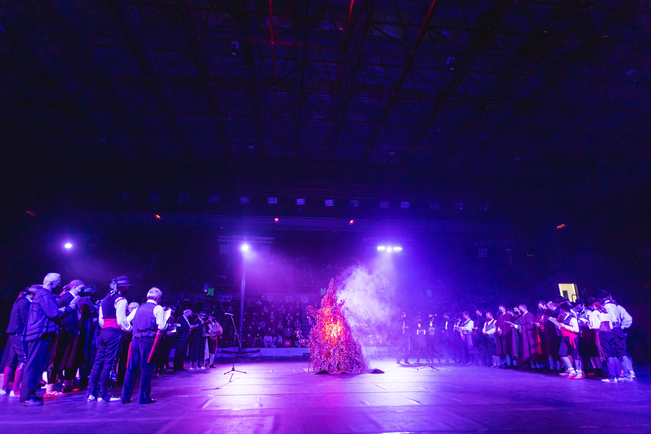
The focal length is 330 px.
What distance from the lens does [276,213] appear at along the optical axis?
608 inches

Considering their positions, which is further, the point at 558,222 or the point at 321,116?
the point at 558,222

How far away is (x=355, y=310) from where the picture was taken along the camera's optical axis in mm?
8938

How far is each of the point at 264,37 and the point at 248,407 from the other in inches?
380

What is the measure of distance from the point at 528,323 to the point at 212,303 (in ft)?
47.2

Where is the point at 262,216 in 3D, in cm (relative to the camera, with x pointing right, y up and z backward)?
(-294, 4, -1547)

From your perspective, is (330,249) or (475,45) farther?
(330,249)

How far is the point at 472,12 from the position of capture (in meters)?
9.24

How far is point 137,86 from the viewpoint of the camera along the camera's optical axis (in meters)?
11.1

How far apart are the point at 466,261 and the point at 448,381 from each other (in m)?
13.2

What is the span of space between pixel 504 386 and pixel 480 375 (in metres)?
1.86

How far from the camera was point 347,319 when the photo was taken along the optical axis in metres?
8.39

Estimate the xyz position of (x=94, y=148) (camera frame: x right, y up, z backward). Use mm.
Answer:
(-9269, 2769, -13391)

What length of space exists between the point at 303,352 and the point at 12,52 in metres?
14.5

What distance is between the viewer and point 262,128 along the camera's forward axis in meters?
13.4

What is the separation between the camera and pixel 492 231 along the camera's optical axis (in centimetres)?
1758

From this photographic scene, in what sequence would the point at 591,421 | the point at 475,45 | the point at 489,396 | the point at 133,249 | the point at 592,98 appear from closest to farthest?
the point at 591,421
the point at 489,396
the point at 475,45
the point at 592,98
the point at 133,249

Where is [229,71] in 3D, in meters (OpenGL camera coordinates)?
(-2.68, 4.10, -9.36)

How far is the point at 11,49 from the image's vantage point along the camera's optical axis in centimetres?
893

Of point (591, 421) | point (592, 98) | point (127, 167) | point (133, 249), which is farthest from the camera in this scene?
point (133, 249)

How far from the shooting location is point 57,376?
6.38 m

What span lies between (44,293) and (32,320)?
0.40 metres
